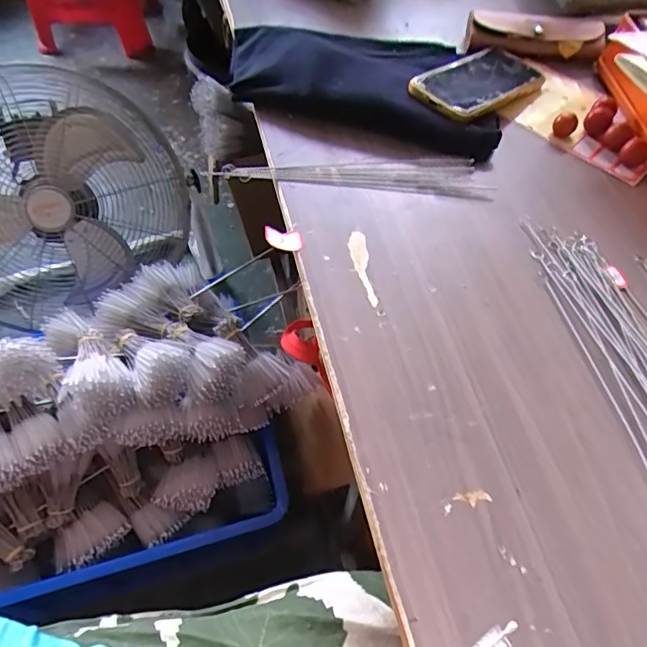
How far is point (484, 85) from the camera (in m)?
0.529
